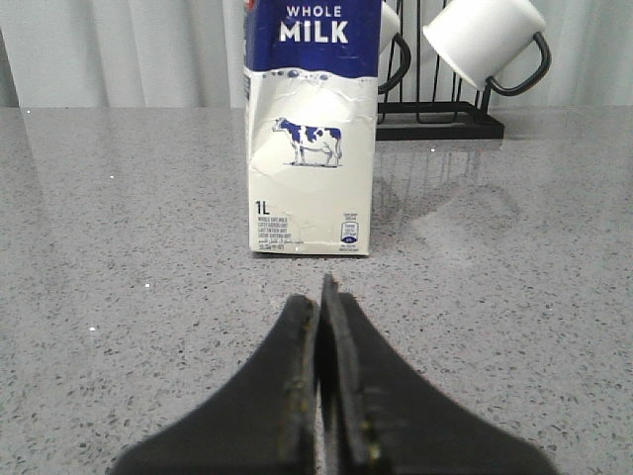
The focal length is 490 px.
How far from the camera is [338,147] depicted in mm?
267

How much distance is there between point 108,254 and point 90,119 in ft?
1.245

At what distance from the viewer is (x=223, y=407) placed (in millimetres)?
67

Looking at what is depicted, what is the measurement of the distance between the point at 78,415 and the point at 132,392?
2.1 centimetres

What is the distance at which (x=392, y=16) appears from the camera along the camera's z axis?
0.459 metres

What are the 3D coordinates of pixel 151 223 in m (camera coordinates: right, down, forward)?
(-0.118, 0.004, 0.350)

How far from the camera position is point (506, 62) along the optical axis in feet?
1.621

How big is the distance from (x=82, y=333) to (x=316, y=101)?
16.5 cm

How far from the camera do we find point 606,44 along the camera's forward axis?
0.662m

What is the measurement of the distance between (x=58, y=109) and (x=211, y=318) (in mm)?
550

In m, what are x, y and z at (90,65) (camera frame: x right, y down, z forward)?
(-0.303, -0.203, 0.658)

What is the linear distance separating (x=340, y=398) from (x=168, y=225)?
0.293 m

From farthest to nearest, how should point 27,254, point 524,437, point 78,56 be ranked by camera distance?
1. point 78,56
2. point 27,254
3. point 524,437

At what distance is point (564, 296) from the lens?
0.868 ft

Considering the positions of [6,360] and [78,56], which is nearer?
[6,360]

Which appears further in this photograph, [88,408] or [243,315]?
[243,315]

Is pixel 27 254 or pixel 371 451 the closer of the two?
pixel 371 451

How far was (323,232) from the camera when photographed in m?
0.290

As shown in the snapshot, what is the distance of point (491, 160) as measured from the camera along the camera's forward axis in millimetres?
472

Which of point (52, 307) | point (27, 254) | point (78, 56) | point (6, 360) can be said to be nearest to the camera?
point (6, 360)

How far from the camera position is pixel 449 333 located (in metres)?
0.236

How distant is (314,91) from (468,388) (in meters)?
0.161

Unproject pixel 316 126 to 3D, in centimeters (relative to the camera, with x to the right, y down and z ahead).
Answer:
(-0.1, -5.0, 26.4)
